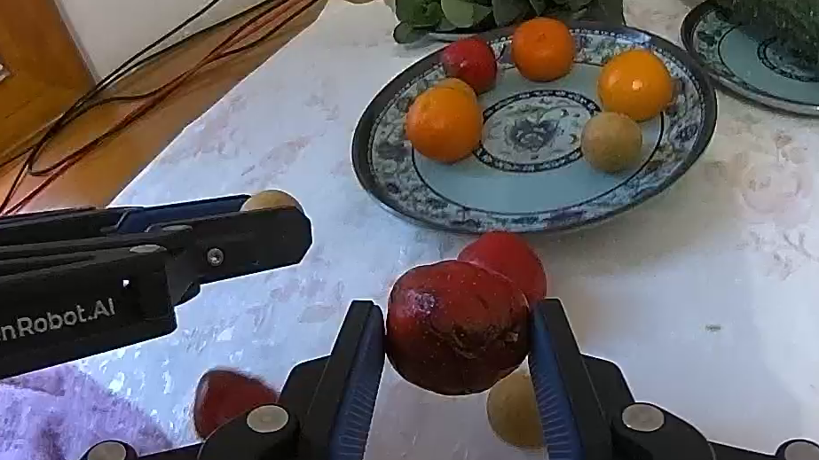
I'm curious how wide the dark red fruit seen at 455,330 is.
1) 10.1 cm
2) 5.5 cm
3) 3.0 cm
4) 1.7 cm
3
When you look at this picture and think about how far things are from the camera, which would you say is nearer, the small blue-patterned plate seen at 529,177 or the dark red fruit seen at 455,330?
1) the small blue-patterned plate
2) the dark red fruit
2
